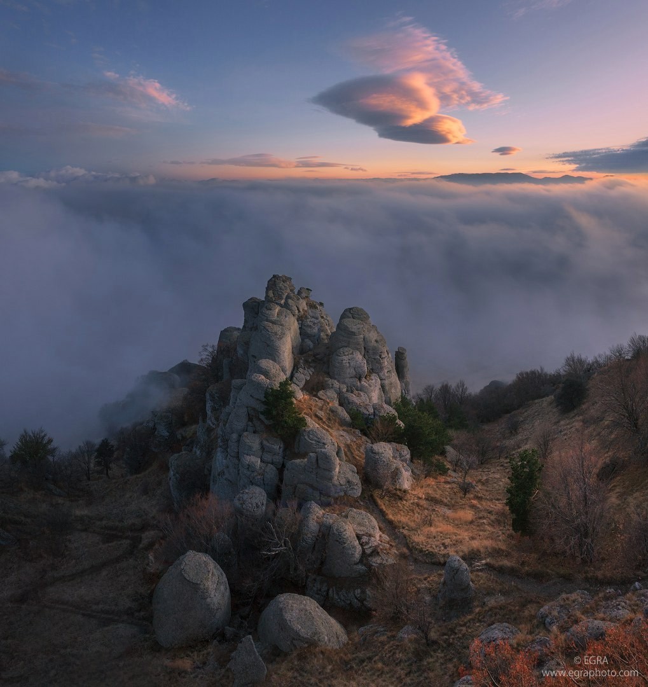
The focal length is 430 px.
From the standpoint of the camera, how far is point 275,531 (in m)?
29.6

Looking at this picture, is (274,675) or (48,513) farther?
(48,513)

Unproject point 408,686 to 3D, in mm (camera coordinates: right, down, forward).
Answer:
(3791, 15378, 19344)

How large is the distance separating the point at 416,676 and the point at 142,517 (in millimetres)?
38888

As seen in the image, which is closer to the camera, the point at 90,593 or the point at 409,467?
the point at 90,593

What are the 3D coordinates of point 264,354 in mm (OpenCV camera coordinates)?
(-6255, 1164, 45156)

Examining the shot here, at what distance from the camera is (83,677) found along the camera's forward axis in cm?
2436

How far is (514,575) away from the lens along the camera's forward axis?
25688 mm

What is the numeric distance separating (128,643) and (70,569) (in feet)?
48.8

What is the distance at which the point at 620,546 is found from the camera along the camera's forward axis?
2475 cm

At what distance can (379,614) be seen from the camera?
24.9 meters

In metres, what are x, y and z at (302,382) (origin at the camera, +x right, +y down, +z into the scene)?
(-2.37, 4.29, 47.38)

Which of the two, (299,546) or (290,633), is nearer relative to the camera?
(290,633)

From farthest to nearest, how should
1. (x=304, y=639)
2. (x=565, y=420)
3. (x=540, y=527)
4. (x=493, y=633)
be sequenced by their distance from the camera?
1. (x=565, y=420)
2. (x=540, y=527)
3. (x=304, y=639)
4. (x=493, y=633)

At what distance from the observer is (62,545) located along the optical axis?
4138cm

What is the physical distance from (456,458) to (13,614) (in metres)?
45.7

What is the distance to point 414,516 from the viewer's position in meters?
34.6

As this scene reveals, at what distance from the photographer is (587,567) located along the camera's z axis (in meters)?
24.6

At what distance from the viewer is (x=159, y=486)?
56.7m

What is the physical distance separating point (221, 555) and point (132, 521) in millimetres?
22807

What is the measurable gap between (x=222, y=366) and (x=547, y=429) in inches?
1931

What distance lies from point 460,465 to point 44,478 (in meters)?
56.1

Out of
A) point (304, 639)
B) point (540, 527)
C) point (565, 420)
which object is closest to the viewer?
point (304, 639)
